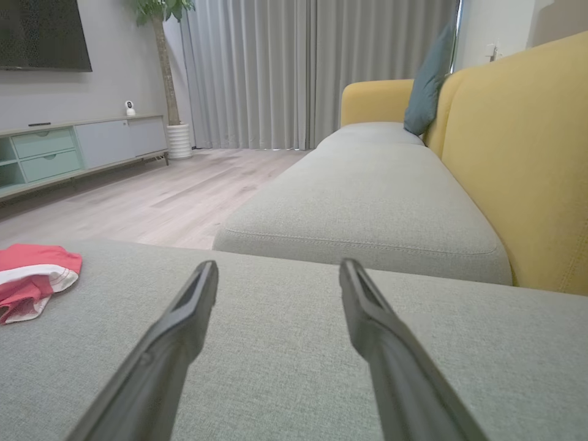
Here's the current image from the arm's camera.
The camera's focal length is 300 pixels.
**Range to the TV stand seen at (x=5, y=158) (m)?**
1.755 m

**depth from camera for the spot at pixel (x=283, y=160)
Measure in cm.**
310.8 cm

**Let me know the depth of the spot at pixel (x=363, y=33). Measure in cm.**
327.8 cm

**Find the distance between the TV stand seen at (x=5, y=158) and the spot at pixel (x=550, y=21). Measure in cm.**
285.8 cm

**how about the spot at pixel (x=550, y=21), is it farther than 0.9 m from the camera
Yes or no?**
yes

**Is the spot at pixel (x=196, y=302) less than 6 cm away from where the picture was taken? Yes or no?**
no

